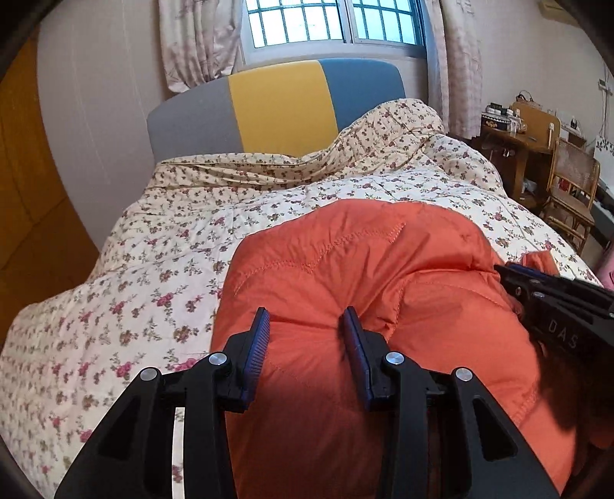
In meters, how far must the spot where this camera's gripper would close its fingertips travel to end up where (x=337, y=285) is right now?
0.027

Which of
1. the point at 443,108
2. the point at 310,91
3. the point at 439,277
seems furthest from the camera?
the point at 443,108

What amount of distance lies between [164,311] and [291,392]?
27.4cm

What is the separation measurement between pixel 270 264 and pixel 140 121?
4.411ft

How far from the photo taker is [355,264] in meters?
0.131

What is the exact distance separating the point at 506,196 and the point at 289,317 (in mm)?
792

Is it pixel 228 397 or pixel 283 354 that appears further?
pixel 283 354

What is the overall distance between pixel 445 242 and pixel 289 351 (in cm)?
10.8

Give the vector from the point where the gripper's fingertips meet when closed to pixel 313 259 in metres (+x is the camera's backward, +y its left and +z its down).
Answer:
(-0.006, -0.004, -0.034)

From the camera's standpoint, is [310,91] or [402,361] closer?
[402,361]

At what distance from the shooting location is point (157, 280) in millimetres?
327

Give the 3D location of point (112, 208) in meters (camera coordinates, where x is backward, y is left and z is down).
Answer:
(-1.122, 1.257, -0.320)

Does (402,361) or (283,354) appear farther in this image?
(283,354)

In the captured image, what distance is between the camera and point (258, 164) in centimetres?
78.5

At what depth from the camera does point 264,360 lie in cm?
9.7

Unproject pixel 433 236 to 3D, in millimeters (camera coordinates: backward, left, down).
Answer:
(-128, -77, -13)

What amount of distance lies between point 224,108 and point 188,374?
3.097 ft

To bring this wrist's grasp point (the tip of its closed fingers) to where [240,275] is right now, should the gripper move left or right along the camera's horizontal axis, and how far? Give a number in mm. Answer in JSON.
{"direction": "left", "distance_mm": 40}

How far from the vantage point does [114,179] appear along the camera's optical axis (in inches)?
40.07

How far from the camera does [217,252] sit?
1.184 ft

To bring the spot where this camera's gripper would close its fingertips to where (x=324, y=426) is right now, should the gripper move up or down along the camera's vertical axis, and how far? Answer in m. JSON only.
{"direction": "down", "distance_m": 0.034}

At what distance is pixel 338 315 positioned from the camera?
0.384 feet

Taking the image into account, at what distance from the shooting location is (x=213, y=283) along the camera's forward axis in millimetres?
314

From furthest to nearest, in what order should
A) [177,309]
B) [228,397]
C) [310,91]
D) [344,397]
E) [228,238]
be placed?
[310,91]
[228,238]
[177,309]
[344,397]
[228,397]

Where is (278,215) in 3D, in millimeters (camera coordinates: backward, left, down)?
(-506, 62, -91)

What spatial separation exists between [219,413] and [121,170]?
4.995 feet

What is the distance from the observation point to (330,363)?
95mm
